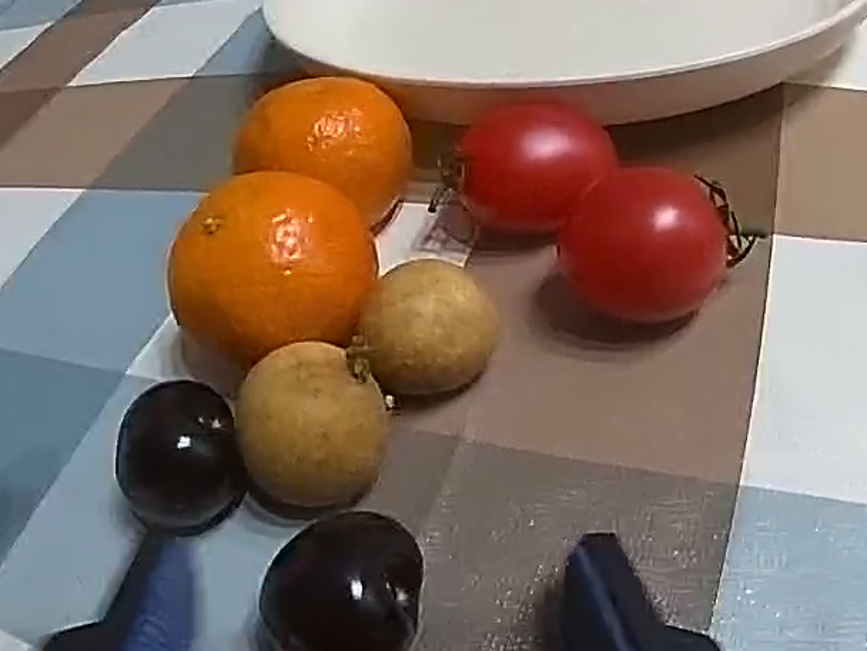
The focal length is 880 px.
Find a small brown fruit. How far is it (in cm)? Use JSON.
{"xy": [315, 421], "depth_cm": 13.8}
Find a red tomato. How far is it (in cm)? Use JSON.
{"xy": [529, 163], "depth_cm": 17.2}
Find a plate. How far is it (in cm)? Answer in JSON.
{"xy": [623, 22], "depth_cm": 24.4}
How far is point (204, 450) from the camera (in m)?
0.145
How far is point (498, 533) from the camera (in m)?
0.141
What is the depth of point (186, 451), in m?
0.145
